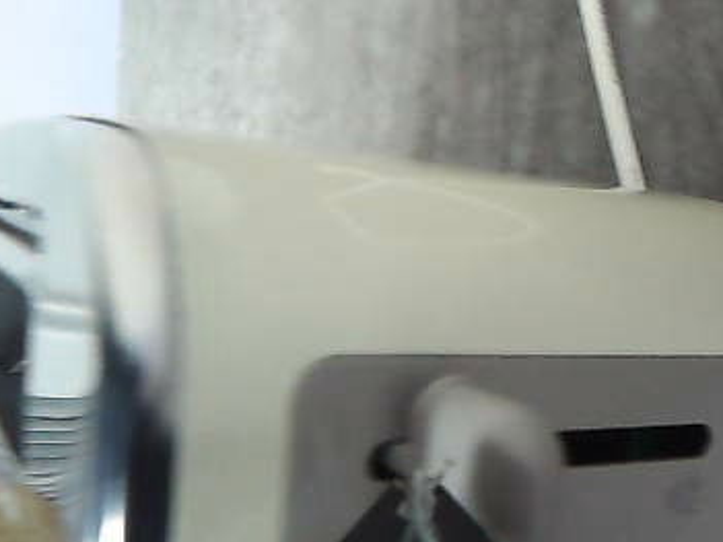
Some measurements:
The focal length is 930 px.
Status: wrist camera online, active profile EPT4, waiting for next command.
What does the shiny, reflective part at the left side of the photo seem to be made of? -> It seems to be made of polished metal, like chrome.
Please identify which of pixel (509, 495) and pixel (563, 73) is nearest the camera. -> Pixel (509, 495)
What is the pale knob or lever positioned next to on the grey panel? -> It is next to a dark horizontal slot.
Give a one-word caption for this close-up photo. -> Appliance
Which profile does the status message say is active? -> Profile EPT4
